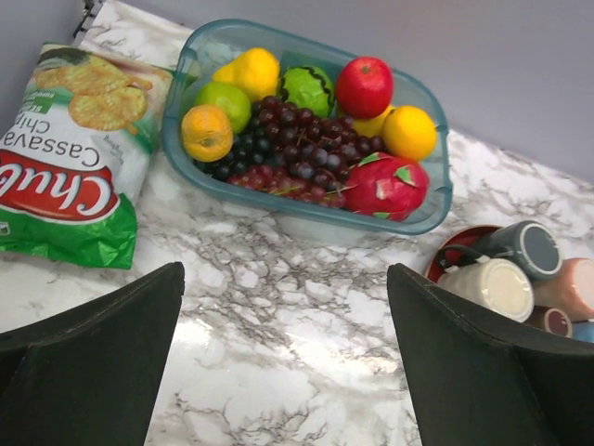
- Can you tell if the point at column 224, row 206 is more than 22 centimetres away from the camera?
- yes
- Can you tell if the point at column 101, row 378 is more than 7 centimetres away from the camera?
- yes
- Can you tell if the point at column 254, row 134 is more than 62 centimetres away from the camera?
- no
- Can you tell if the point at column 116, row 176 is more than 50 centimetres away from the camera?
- no
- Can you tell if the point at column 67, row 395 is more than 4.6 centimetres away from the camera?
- yes
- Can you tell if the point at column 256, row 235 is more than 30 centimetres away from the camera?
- yes
